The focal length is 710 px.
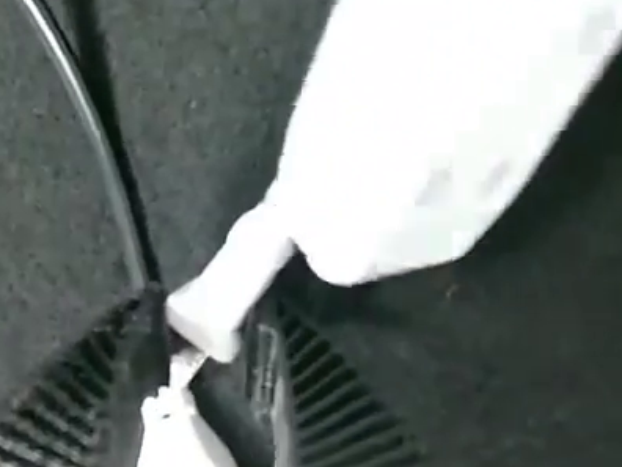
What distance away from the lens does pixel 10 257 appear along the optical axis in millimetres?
137

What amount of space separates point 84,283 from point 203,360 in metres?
0.029

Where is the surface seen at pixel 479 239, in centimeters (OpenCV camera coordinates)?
(2.6, 0.1, 11.3)

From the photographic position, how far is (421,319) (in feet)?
0.388

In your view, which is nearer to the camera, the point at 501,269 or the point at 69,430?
the point at 69,430

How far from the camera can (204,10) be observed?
0.376ft

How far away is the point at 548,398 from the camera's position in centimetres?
11.7

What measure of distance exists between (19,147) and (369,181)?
7.5 centimetres

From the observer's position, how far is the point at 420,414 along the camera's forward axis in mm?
123

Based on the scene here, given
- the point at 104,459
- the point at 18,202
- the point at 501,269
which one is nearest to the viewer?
the point at 104,459

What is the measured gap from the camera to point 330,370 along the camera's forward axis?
0.110 m

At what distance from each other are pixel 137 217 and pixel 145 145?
0.013 metres

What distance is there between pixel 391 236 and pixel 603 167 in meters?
0.036

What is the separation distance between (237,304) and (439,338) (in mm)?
33

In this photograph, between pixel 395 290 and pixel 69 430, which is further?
pixel 395 290

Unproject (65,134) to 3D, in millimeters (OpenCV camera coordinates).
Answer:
(-45, -18, 127)

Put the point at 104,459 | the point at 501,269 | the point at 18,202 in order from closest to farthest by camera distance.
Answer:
1. the point at 104,459
2. the point at 501,269
3. the point at 18,202

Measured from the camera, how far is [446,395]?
4.75 inches

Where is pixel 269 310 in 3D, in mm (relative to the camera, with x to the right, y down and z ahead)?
(-7, 13, 118)

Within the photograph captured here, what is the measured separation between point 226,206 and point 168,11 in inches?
1.34

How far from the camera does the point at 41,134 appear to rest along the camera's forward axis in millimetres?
128

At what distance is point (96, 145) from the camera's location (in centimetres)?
12.5
